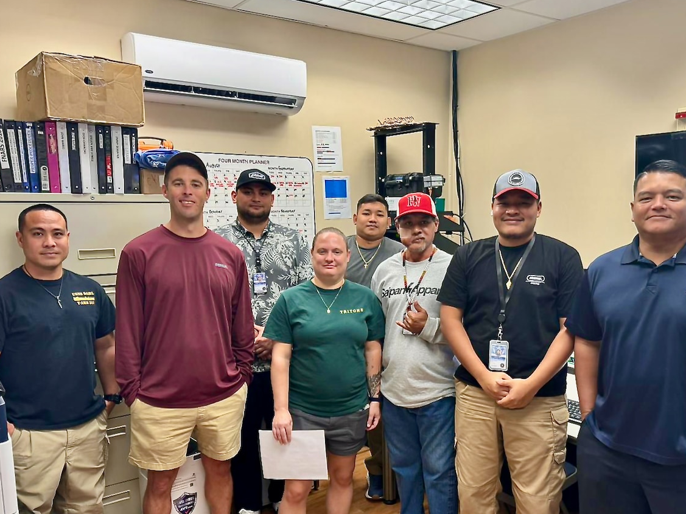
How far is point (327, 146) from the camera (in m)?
4.324
